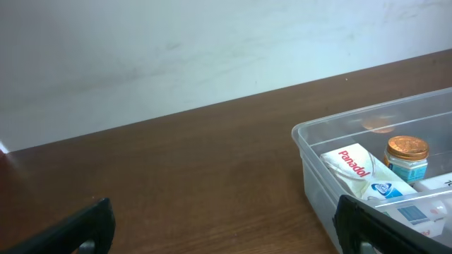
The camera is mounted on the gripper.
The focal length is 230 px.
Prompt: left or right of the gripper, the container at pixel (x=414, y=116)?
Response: right

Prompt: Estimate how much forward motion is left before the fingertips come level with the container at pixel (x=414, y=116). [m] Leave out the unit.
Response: 0.20

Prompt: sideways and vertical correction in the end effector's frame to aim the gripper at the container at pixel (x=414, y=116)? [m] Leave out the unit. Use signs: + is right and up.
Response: (0.24, -0.04)

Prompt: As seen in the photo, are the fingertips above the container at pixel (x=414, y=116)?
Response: no

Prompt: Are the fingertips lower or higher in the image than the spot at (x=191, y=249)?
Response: higher

